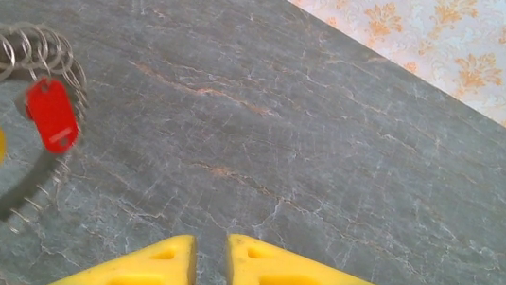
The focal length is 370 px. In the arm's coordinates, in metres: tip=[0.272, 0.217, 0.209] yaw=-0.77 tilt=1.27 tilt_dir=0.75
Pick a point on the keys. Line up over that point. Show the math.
Keys: at (52, 115)
Going straight down, the gripper lands: below the picture
Error right in the picture ≈ -0.080 m
Error up in the picture ≈ 0.104 m
Picture right, in the arm's axes = (cos(yaw), sin(yaw)) = (cos(-0.77), sin(-0.77)) = (0.718, -0.696)
Picture up, in the arm's axes = (-sin(yaw), cos(yaw)) = (0.696, 0.718)
Move = error right · picture right + error up · picture up = -0.080 · (0.718, -0.696) + 0.104 · (0.696, 0.718) = (0.015, 0.130) m
New position = tip + move = (0.272, 0.217) + (0.015, 0.130) = (0.287, 0.347) m
Length of the move = √(0.015² + 0.130²) = 0.131 m
Lined up before moving (within 0.02 m)? 0.131 ≥ 0.02, so no
